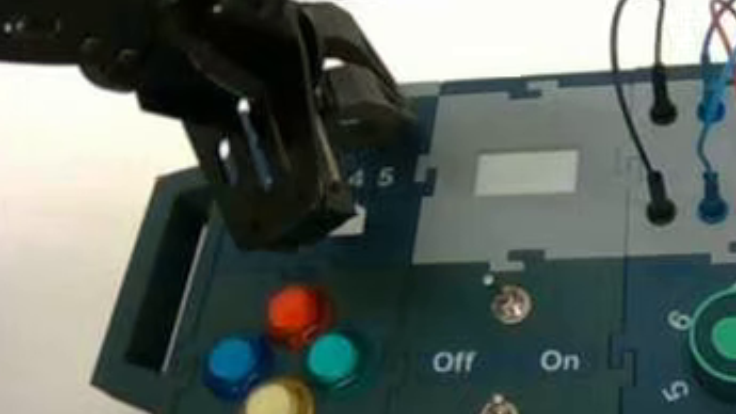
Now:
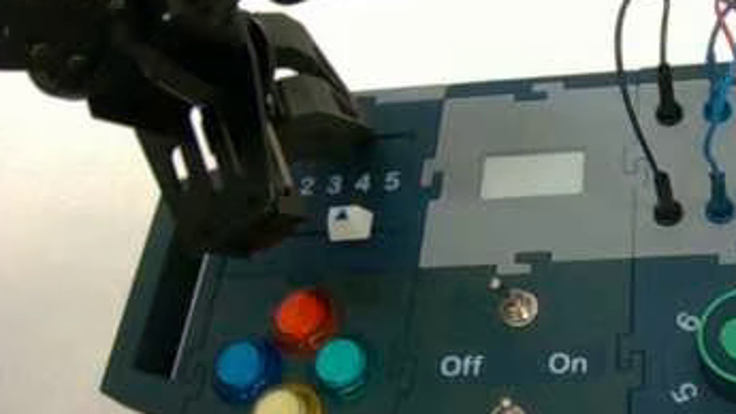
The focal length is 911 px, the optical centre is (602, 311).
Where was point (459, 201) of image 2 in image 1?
[453, 198]
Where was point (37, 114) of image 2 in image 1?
[28, 105]
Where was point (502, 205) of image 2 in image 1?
[496, 203]
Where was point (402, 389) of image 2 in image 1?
[394, 385]
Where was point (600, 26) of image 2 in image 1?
[596, 26]
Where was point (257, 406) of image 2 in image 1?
[248, 400]
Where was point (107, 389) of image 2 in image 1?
[98, 382]
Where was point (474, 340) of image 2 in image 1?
[467, 336]
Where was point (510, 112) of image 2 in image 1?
[505, 109]
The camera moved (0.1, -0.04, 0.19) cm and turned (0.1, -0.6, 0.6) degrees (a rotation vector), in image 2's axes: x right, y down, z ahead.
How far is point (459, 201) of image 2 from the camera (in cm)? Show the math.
In image 1: (453, 198)
Lens distortion: small
Corrected for the turn = (453, 198) rotated by (-0.1, 0.6, -0.6) degrees = (462, 201)
Disparity in x = 462 − 459 = 3 px, too small to triangulate
Depth ≈ 43.6 cm
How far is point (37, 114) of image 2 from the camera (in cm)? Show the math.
In image 1: (28, 105)
Lens distortion: small
Corrected for the turn = (28, 105) rotated by (-0.1, 0.6, -0.6) degrees = (39, 114)
Disparity in x = 39 − 37 = 2 px, too small to triangulate
Depth ≈ 63.9 cm
